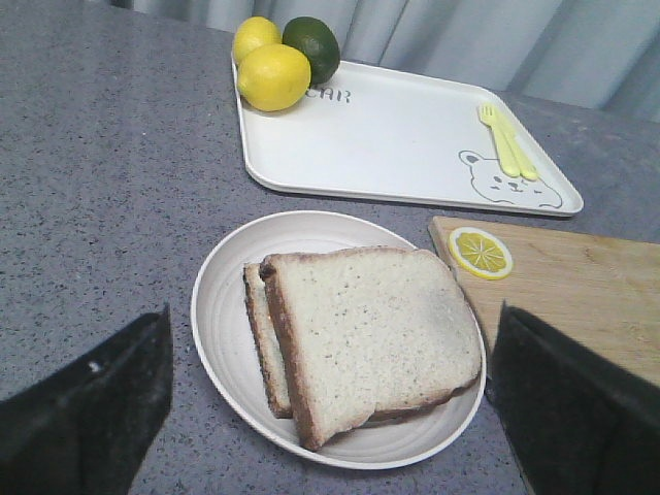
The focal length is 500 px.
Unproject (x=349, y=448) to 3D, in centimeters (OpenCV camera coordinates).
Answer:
(1.0, 12.7, 29.0)

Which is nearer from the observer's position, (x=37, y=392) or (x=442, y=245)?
(x=37, y=392)

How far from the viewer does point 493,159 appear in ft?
1.99

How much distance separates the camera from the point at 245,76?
509 millimetres

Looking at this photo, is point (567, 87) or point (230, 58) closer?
point (230, 58)

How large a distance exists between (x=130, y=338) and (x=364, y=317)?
0.25 meters

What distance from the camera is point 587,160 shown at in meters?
0.68

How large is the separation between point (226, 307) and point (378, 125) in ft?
1.08

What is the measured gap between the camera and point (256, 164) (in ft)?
1.54

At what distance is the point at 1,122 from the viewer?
0.41m

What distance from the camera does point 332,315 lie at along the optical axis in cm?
31.5

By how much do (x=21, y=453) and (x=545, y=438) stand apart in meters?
0.08

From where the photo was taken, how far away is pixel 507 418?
0.10 meters

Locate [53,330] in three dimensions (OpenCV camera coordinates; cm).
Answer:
(-16.2, 6.2, 29.8)

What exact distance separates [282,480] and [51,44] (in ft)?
1.57

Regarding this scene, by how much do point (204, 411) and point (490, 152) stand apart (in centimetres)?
46.6

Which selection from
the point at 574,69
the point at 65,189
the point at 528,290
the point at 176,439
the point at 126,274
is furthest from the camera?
the point at 574,69

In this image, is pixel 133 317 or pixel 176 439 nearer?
pixel 176 439

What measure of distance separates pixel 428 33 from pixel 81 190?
1.802 ft

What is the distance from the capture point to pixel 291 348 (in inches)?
11.47

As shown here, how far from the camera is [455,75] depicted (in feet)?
2.65

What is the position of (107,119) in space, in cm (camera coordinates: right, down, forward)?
(-20.0, -9.5, 45.6)

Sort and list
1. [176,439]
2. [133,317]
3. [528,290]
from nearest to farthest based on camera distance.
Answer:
[176,439] < [133,317] < [528,290]
